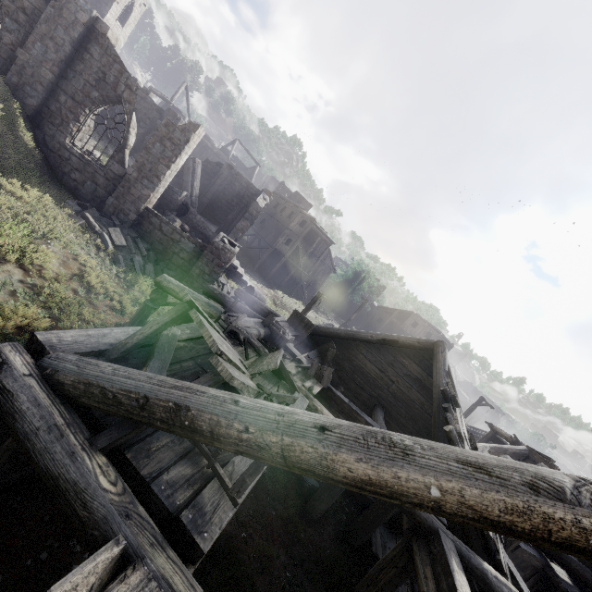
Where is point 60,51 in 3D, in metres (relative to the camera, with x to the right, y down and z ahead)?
(-9.45, -9.82, 11.88)

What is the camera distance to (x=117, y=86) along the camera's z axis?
12.7m

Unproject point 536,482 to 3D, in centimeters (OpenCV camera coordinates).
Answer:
(145, 112, 178)

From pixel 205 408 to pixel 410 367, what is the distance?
9.80 meters

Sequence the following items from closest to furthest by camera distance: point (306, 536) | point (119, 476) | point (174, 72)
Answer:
point (119, 476)
point (306, 536)
point (174, 72)

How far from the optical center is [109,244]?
1227 centimetres

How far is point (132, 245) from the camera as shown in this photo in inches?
524

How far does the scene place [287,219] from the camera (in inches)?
1415

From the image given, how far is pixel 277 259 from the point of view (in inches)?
1540

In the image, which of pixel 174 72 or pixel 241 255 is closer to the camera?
pixel 241 255

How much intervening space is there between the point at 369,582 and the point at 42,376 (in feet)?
26.3

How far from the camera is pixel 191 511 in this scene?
110 inches

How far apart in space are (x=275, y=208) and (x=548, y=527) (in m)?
40.6

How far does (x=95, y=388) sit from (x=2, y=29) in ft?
57.8

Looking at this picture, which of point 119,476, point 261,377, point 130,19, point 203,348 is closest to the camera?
point 119,476

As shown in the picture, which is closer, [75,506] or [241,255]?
[75,506]

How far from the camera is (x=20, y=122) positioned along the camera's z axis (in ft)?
38.5

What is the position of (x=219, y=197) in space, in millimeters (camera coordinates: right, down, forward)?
(-8347, -10775, 32375)

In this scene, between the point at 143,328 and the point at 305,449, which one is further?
the point at 143,328

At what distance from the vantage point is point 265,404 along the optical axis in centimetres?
238

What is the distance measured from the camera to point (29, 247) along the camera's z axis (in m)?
8.97

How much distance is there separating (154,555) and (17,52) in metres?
17.9

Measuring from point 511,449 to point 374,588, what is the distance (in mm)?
14334
